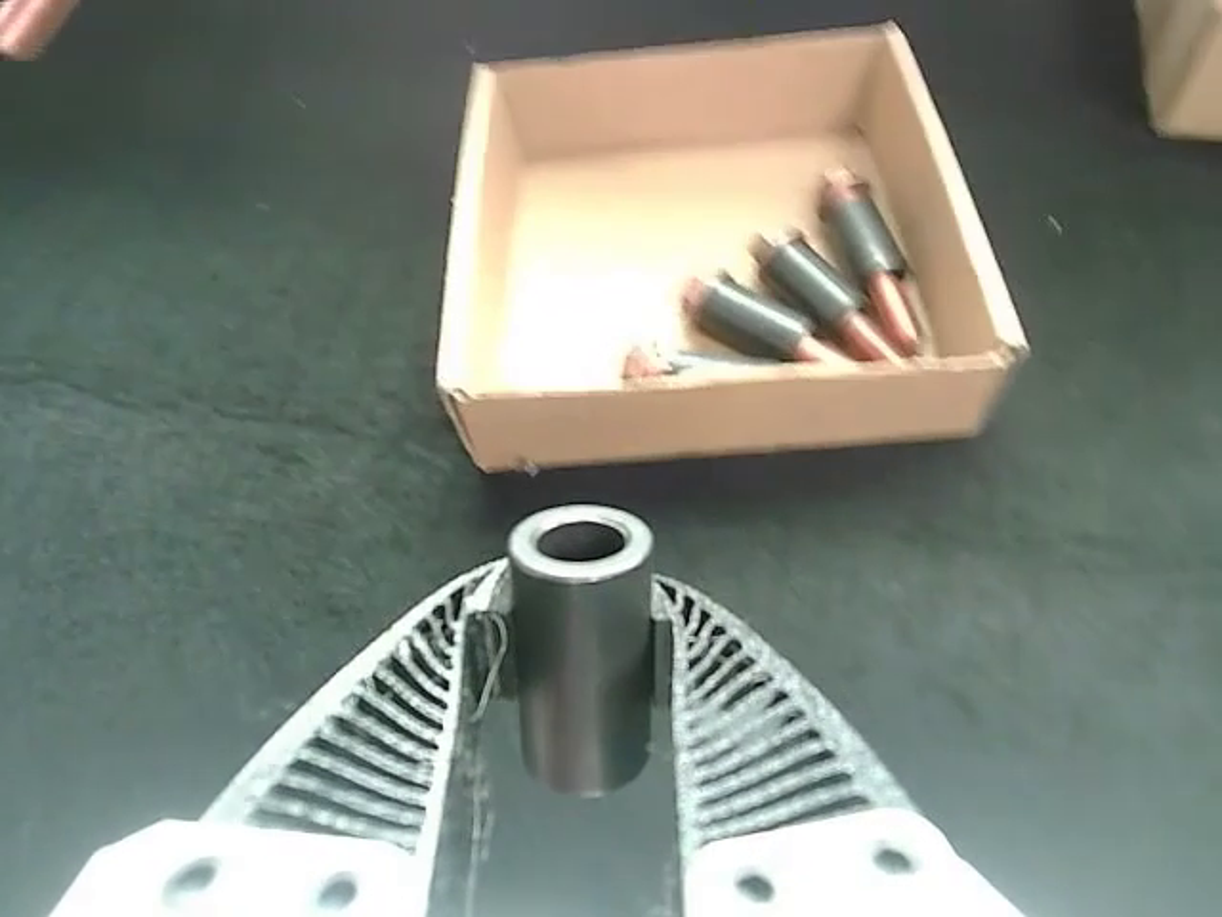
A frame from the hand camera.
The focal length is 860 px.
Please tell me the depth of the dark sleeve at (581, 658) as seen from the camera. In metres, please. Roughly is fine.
0.12
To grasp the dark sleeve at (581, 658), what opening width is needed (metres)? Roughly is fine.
0.02
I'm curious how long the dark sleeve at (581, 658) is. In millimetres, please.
42
